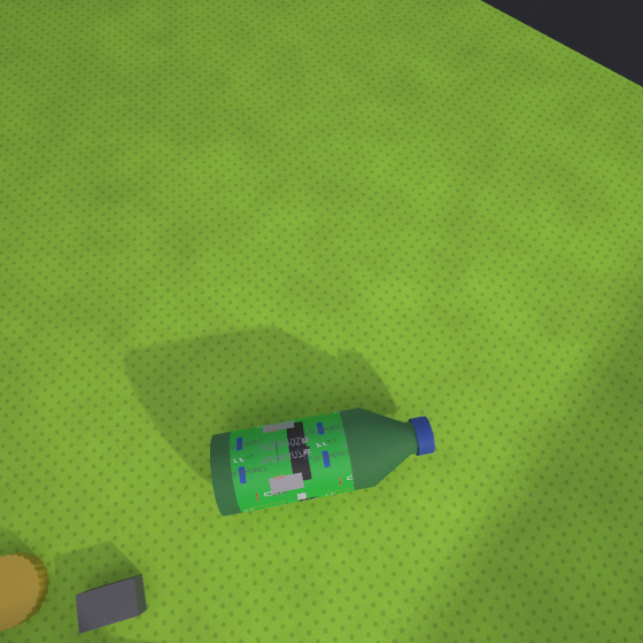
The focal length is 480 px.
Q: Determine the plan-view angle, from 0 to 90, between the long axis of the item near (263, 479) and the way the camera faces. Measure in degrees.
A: 79
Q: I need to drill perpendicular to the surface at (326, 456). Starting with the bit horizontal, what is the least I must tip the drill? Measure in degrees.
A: 83
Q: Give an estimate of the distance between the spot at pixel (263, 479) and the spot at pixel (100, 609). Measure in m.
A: 0.161
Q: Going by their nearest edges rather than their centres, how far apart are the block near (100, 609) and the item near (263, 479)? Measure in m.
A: 0.083
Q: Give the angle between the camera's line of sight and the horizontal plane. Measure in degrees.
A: 71
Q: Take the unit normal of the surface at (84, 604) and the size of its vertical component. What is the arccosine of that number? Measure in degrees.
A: 0
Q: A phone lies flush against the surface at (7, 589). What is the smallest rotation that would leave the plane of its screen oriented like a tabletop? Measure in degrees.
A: 0
